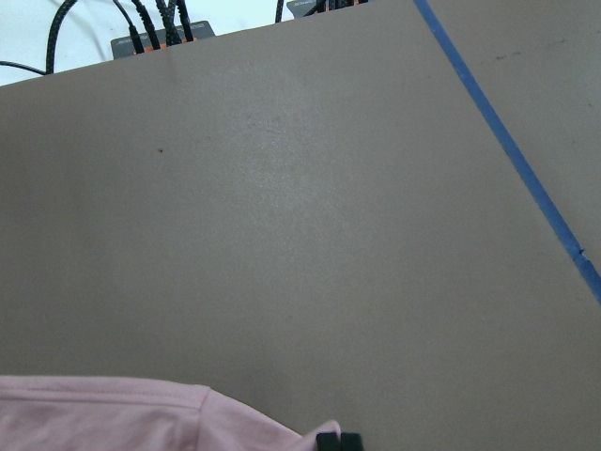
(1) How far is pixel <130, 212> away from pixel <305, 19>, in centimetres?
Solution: Approximately 19cm
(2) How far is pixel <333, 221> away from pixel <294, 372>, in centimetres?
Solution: Approximately 9cm
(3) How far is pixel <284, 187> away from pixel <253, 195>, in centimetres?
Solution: Approximately 2cm
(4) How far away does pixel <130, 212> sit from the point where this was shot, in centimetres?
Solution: Approximately 25cm
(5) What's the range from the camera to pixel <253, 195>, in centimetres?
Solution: Approximately 26cm
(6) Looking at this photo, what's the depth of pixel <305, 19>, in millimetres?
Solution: Approximately 320mm
